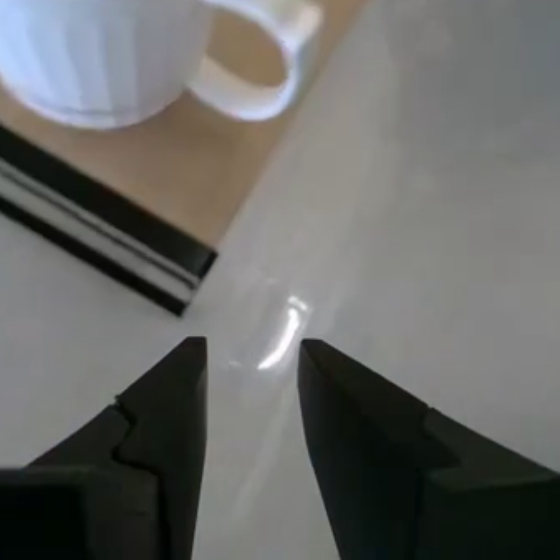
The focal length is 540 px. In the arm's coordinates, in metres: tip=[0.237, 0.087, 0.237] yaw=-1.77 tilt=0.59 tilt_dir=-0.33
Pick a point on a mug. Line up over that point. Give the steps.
Mug: at (93, 47)
Spot straight below the gripper: (191, 386)
Gap right in the picture ≈ -0.039 m
Gap up in the picture ≈ 0.086 m
Picture right, in the arm's axes = (cos(yaw), sin(yaw)) = (cos(-1.77), sin(-1.77)) = (-0.198, -0.980)
Picture up, in the arm's axes = (-sin(yaw), cos(yaw)) = (0.980, -0.198)
Move = gap right · picture right + gap up · picture up = -0.039 · (-0.198, -0.980) + 0.086 · (0.980, -0.198) = (0.092, 0.021) m
Goal = tip + move = (0.237, 0.087) + (0.092, 0.021) = (0.329, 0.108) m
Length of the move = √(0.092² + 0.021²) = 0.094 m
Lined up to begin with (within 0.02 m)? 0.094 ≥ 0.02, so no
